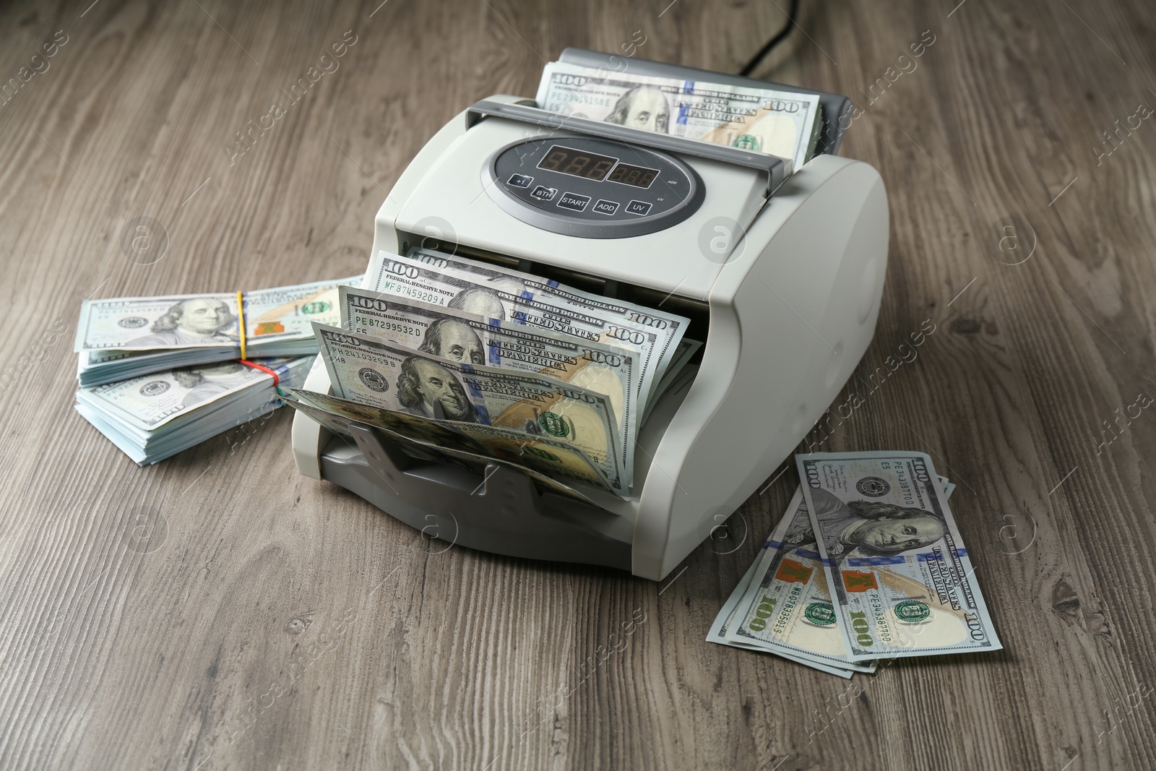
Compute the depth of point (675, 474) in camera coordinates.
68.1 cm
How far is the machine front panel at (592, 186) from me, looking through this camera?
73.1 cm
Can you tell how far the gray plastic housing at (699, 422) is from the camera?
68.4 cm
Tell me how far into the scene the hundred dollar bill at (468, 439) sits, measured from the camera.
69.9 cm
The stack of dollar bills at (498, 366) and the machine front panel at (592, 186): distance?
11.3 cm
